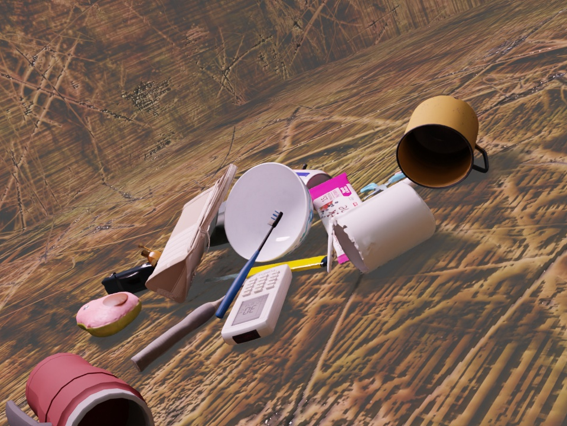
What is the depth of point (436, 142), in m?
0.71
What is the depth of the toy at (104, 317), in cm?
81.4
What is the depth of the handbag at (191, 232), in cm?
79.2
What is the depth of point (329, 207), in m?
0.75
